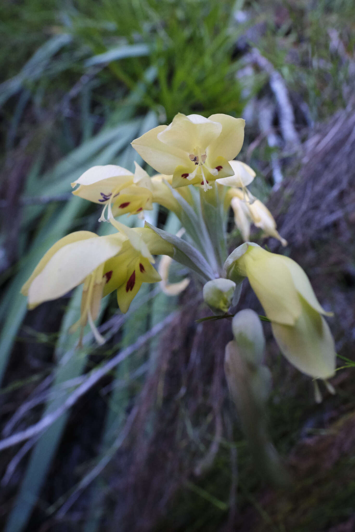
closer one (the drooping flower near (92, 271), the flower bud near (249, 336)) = flower bud
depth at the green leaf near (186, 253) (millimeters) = 164
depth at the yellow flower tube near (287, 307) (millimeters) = 122
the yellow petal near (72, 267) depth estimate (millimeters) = 130
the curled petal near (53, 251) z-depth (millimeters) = 145
